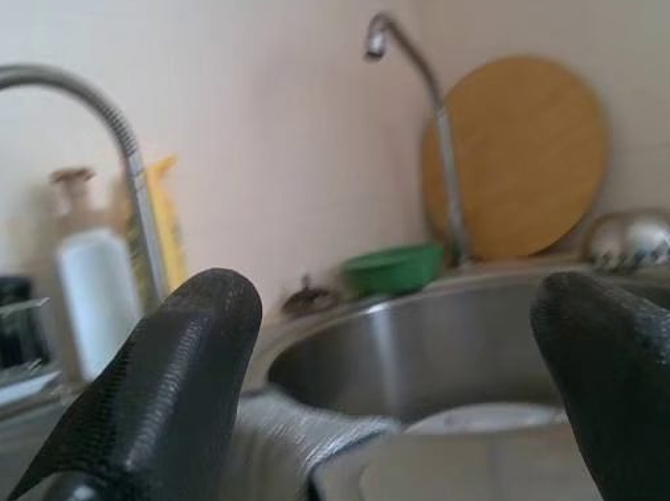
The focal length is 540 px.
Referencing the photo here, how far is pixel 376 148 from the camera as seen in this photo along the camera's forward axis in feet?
2.58

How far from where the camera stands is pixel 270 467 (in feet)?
1.00

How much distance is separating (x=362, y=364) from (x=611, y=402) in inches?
20.74

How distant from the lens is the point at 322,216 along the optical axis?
0.72 metres

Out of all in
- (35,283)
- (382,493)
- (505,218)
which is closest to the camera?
(382,493)

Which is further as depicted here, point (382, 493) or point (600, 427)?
point (382, 493)

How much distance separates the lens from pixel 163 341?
7.2 cm

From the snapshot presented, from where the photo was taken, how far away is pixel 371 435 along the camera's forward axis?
0.30m

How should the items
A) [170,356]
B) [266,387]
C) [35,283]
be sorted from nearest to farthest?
[170,356] → [266,387] → [35,283]

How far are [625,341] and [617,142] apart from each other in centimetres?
68.8

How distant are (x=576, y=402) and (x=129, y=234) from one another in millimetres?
462

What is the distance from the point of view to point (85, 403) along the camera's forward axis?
2.53 inches

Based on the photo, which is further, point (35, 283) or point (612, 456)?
point (35, 283)

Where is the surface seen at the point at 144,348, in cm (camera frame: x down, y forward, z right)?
(1.3, 7.1, -2.4)

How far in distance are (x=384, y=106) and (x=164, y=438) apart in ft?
2.56

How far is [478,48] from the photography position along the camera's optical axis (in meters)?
0.78

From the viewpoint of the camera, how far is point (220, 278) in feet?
0.32

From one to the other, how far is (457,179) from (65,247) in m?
0.53

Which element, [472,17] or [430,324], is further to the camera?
[472,17]

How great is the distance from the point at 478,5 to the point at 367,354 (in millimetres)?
541

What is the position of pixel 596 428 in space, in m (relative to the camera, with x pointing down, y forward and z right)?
(0.027, 0.080, 0.040)

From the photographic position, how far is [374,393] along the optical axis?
591 mm

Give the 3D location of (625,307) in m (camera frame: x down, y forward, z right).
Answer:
(0.008, 0.077, 0.043)
